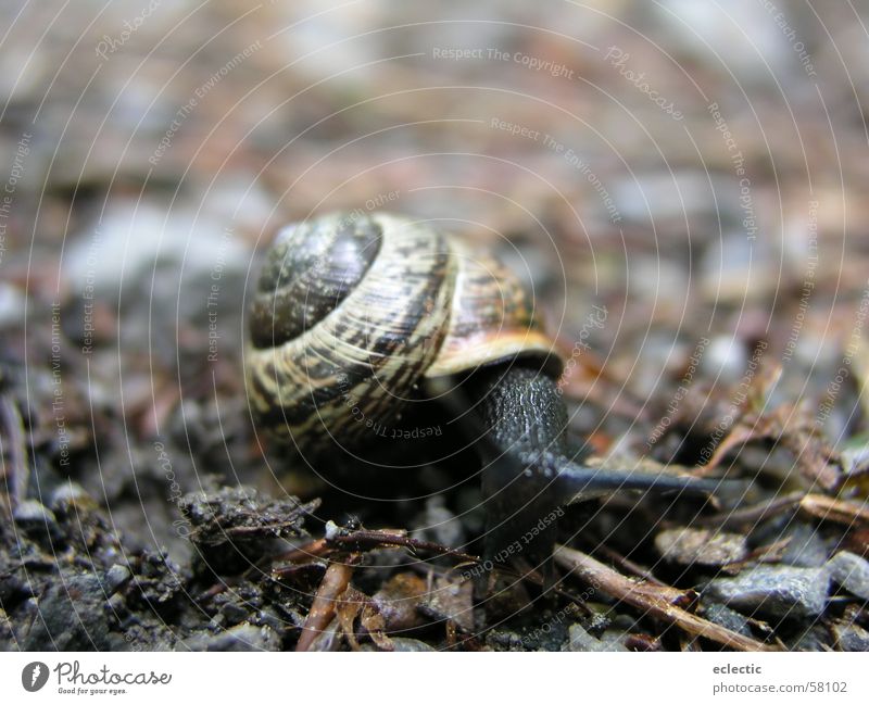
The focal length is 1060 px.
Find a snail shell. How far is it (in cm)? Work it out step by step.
Pixel: (376, 324)
Edge pixels: (246, 361), (524, 287)
Apparent span = √((524 − 246)² + (361 − 287)²) = 288 px
Actual span ≈ 2.0 cm
Depth = focal length × actual span ÷ apparent span = 1060 × 2.0 ÷ 288 = 7.4 cm
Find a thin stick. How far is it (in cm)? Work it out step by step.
Pixel: (651, 600)
Edge pixels: (555, 554), (777, 650)
Apparent span = √((777 − 555)² + (650 − 554)²) = 242 px
Actual span ≈ 1.5 cm
Depth = focal length × actual span ÷ apparent span = 1060 × 1.5 ÷ 242 = 6.6 cm
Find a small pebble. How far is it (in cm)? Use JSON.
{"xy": [773, 591], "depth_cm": 6.4}
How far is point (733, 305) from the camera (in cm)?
9.1
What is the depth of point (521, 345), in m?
0.073
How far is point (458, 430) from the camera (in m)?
0.074
